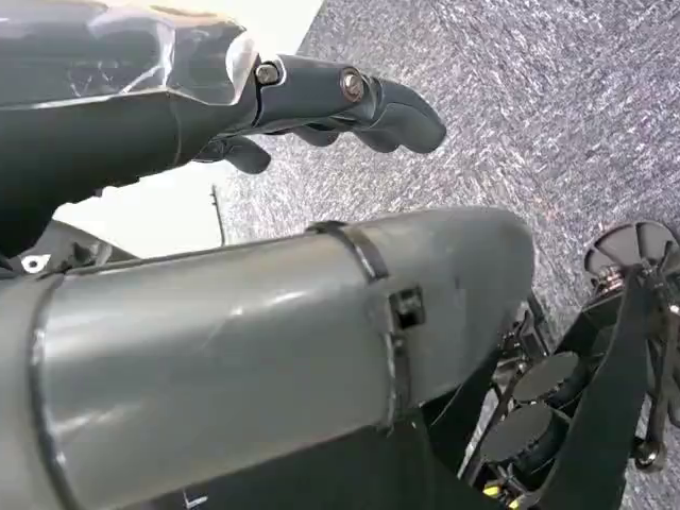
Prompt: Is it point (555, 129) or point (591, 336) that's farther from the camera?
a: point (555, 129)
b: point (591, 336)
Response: a

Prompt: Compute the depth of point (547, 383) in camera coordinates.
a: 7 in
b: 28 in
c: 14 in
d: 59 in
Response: c

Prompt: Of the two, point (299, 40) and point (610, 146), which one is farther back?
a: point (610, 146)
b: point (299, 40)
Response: b

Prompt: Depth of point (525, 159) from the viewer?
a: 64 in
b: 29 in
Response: b

